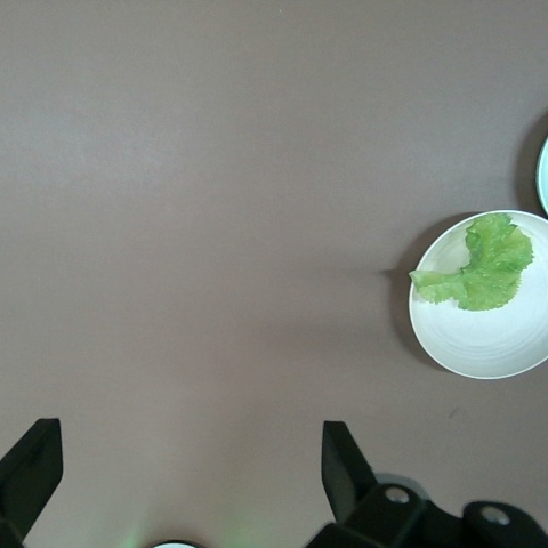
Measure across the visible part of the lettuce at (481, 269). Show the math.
Actual span ~ 13.3 cm
Endpoints: (441, 302), (524, 234)
Span in pixels = sqrt((524 - 441)**2 + (302 - 234)**2) = 107 px
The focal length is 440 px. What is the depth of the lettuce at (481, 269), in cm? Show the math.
Distance from the camera = focal length * actual span / span in pixels = 440 * 13.3 / 107 = 54.7 cm
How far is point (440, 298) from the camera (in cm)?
58.0
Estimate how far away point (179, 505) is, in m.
0.664
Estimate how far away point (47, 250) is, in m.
0.605
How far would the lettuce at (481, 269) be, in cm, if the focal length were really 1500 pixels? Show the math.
Distance from the camera = focal length * actual span / span in pixels = 1500 * 13.3 / 107 = 186.4 cm
